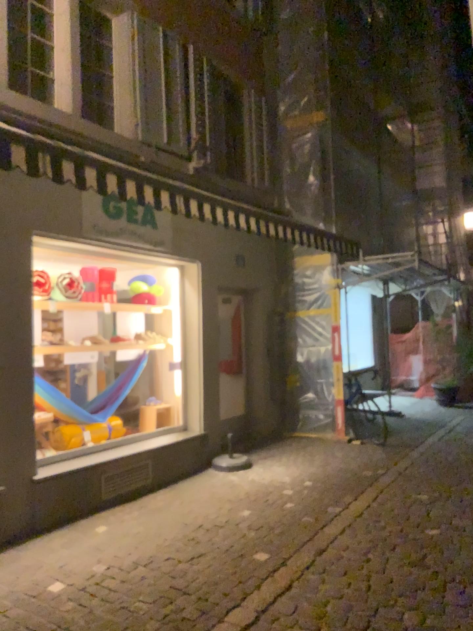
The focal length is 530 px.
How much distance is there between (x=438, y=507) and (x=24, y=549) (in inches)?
131

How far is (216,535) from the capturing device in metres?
4.10

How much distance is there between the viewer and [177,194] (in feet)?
13.1

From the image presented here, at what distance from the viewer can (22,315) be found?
4281mm

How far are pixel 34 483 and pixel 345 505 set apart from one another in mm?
2627

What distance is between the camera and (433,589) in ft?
10.6

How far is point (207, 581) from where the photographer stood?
338 cm

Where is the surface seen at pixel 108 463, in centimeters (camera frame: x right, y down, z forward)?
(-116, 141, 484)

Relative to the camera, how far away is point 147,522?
4.38m

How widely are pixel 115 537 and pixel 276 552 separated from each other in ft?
4.08

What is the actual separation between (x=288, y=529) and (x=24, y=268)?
9.74 feet

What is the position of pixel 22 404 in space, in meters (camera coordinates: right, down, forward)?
(-1.70, 0.76, 4.23)

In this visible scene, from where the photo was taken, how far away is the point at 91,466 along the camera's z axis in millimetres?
4703

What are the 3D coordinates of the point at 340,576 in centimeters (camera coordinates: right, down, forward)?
(67, 173, 342)

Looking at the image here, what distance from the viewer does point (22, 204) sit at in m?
4.35

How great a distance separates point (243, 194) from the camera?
4770mm
